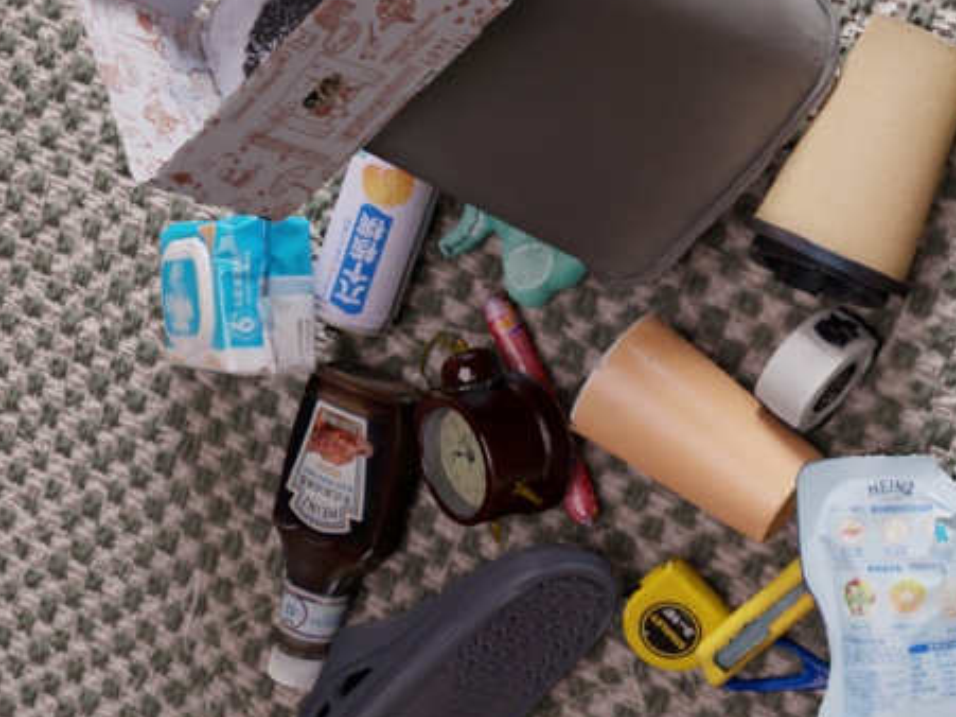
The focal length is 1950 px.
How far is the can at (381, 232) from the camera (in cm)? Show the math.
Edges: (397, 166), (343, 330)
Real size ≈ 9.9 cm
Size in the image = √((397 − 343)² + (330 − 166)²) = 173 px
Depth = focal length × real size ÷ size in the image = 1950 × 9.9 ÷ 173 = 111.6 cm
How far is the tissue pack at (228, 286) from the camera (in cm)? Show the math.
Edges: (238, 215), (238, 375)
Real size ≈ 9.3 cm
Size in the image = 375 − 215 = 160 px
Depth = focal length × real size ÷ size in the image = 1950 × 9.3 ÷ 160 = 113.3 cm
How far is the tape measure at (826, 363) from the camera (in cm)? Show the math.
Edges: (858, 313), (778, 418)
Real size ≈ 6.9 cm
Size in the image = √((858 − 778)² + (418 − 313)²) = 132 px
Depth = focal length × real size ÷ size in the image = 1950 × 6.9 ÷ 132 = 101.9 cm
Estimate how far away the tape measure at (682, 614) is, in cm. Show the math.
Edges: (696, 569), (641, 661)
Real size ≈ 5.9 cm
Size in the image = √((696 − 641)² + (661 − 569)²) = 107 px
Depth = focal length × real size ÷ size in the image = 1950 × 5.9 ÷ 107 = 107.5 cm
